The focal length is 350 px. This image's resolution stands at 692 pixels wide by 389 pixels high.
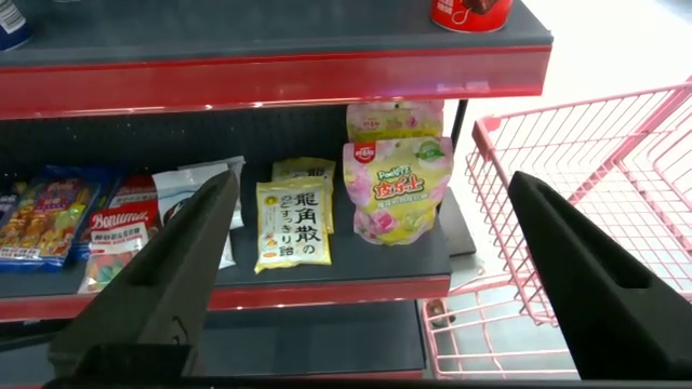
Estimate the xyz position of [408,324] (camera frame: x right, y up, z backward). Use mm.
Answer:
(172, -343, -933)

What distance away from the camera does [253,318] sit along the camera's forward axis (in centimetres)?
95.8

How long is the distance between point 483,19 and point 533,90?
0.237 feet

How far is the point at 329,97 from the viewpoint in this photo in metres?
0.294

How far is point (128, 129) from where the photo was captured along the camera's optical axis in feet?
2.276

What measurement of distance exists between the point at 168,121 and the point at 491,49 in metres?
0.610

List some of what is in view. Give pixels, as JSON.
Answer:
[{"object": "pink cart", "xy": [606, 141]}]

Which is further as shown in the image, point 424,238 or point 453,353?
point 453,353

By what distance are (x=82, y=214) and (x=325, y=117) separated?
0.498 metres

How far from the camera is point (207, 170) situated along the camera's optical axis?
0.692 m

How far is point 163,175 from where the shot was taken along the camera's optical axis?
673 mm

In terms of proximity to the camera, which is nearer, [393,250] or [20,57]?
[20,57]

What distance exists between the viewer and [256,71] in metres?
0.284

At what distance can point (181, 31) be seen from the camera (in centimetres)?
30.4

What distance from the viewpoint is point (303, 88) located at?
290 mm

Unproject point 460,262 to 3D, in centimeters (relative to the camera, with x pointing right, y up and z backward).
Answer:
(38.1, -21.9, -115.3)

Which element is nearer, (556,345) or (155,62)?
(155,62)

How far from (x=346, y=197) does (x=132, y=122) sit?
439mm
